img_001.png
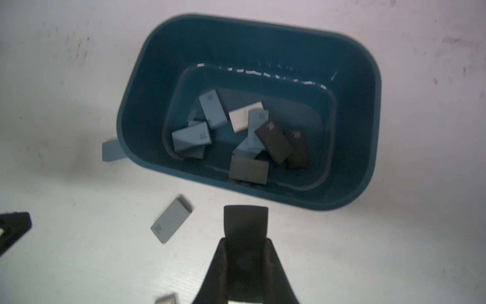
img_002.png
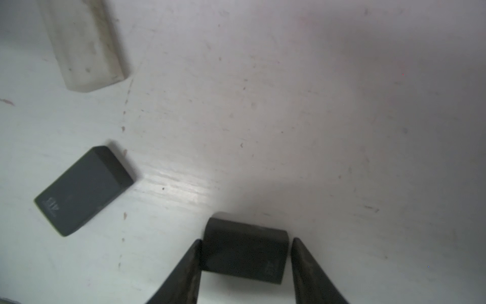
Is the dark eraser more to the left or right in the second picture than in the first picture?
Left
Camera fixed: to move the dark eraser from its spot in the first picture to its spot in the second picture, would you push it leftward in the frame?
Yes
